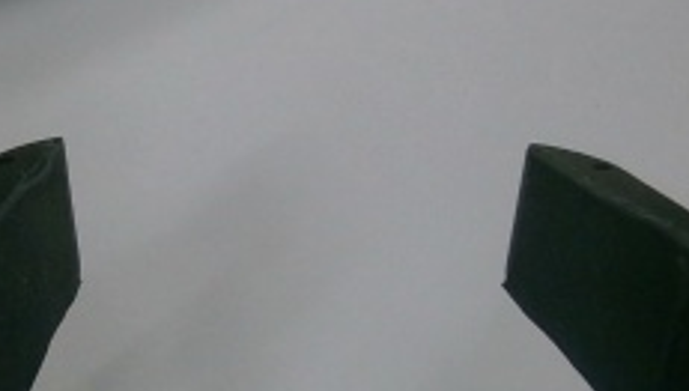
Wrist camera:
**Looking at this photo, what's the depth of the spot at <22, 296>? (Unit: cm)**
It's 8.2 cm away.

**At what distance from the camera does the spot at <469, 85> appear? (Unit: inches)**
Looks like 9.2 in.

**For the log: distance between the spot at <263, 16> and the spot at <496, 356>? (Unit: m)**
~0.128 m

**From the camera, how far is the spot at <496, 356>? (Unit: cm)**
Looks like 18.5 cm.

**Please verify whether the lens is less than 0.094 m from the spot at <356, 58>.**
No

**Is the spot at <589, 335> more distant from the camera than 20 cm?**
No

